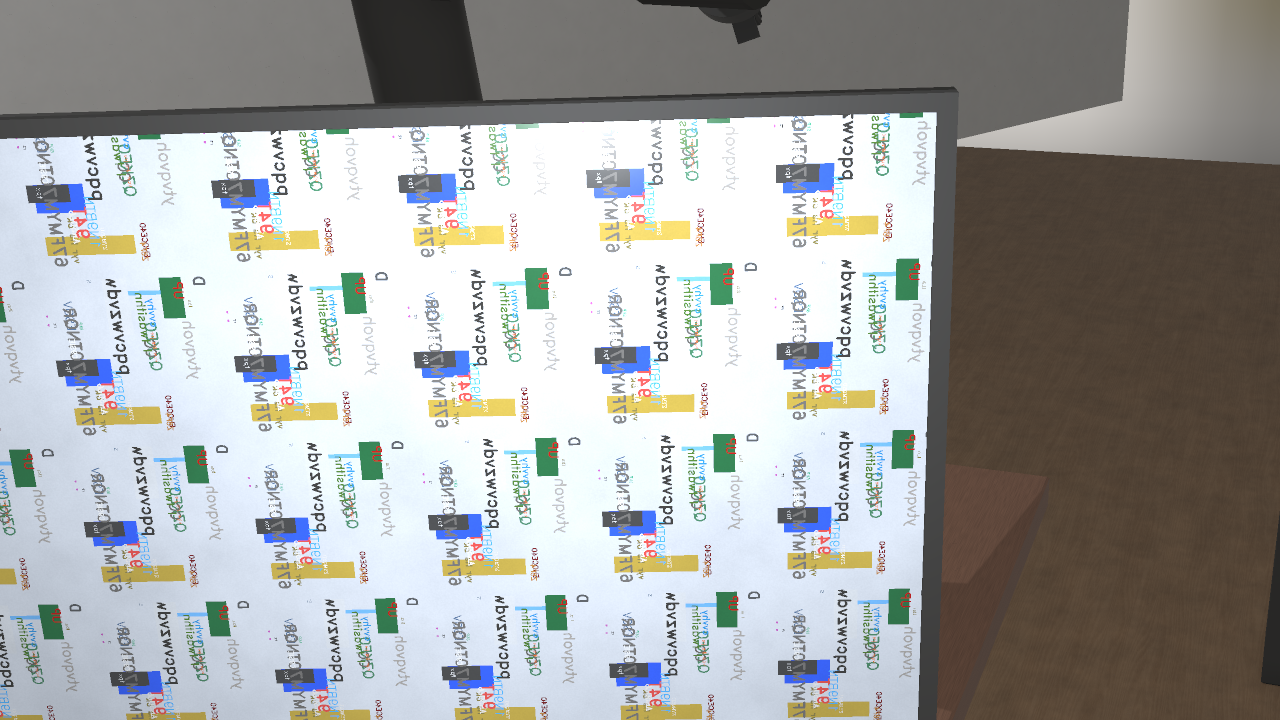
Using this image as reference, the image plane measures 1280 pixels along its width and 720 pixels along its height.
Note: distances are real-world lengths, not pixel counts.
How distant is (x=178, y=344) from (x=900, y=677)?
36.8 centimetres

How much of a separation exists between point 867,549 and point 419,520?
207 millimetres

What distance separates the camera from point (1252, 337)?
383.2 cm

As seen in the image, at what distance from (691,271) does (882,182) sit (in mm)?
90

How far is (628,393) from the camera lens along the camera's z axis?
0.725 meters

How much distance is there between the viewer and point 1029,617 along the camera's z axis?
8.725 feet

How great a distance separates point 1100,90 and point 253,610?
5.882 meters

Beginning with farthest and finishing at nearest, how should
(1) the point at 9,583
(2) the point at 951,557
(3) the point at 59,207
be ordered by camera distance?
(2) the point at 951,557
(1) the point at 9,583
(3) the point at 59,207

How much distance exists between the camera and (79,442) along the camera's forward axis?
0.740 meters

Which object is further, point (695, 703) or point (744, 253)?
point (695, 703)

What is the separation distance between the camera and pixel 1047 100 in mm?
6032

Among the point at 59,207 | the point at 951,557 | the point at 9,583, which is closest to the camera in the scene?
the point at 59,207

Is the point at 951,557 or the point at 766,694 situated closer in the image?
the point at 766,694

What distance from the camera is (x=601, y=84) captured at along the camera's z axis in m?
4.794

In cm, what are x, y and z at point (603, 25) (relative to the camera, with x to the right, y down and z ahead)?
(-10.6, -97.5, 474.2)

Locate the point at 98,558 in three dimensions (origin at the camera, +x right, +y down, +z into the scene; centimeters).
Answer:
(-25.3, 9.3, 76.1)

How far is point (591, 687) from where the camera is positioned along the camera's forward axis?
78.0cm

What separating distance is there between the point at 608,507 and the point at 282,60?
3.639 m

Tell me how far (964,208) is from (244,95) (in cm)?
216.4

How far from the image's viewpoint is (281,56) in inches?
164.04

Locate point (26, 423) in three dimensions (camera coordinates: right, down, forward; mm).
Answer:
(-278, 29, 738)

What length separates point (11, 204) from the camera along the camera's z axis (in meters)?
0.701
